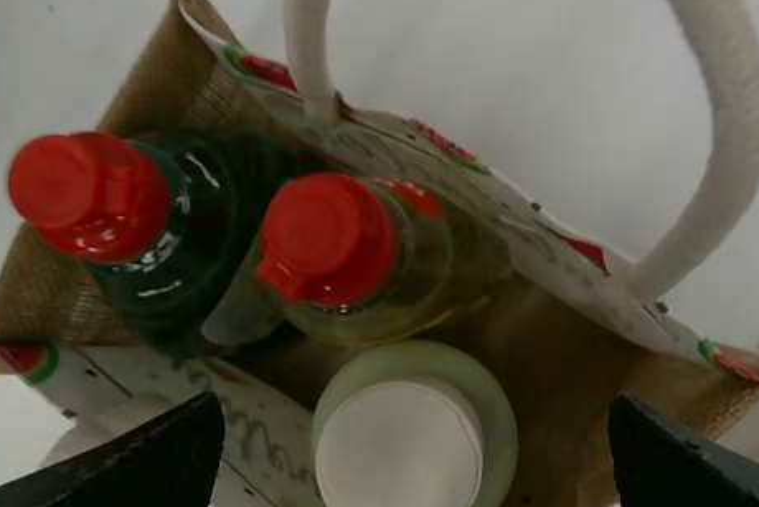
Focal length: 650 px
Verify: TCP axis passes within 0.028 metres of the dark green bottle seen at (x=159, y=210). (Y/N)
N.
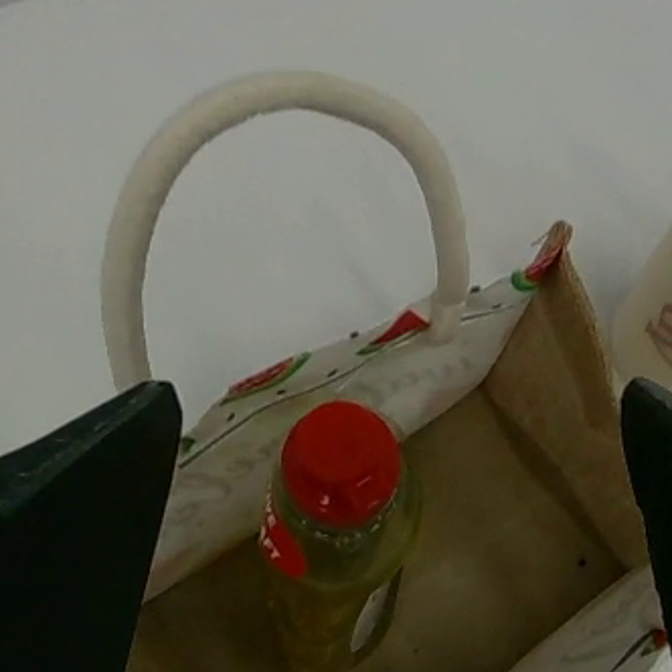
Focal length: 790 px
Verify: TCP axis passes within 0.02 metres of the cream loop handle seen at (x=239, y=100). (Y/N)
N.
